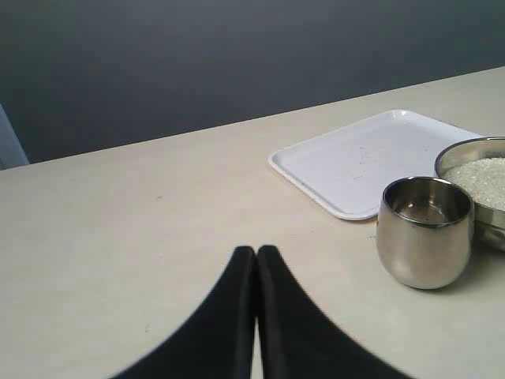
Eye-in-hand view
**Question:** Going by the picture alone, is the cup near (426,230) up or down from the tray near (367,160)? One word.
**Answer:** down

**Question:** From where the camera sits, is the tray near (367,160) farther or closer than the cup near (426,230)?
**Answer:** farther

